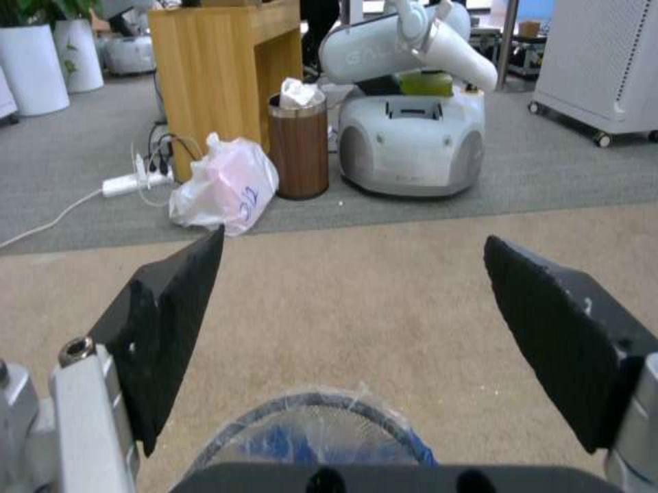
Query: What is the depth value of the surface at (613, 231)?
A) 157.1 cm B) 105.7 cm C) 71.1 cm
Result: B) 105.7 cm
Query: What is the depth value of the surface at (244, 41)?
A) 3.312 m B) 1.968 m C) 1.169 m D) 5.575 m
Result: C) 1.169 m
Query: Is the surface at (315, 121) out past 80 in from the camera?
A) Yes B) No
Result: B) No
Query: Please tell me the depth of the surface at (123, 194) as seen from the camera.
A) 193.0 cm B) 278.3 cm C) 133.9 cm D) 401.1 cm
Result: C) 133.9 cm
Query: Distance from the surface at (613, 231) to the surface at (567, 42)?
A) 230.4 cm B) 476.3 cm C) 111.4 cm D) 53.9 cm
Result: C) 111.4 cm
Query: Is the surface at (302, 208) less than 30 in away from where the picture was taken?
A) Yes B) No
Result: B) No
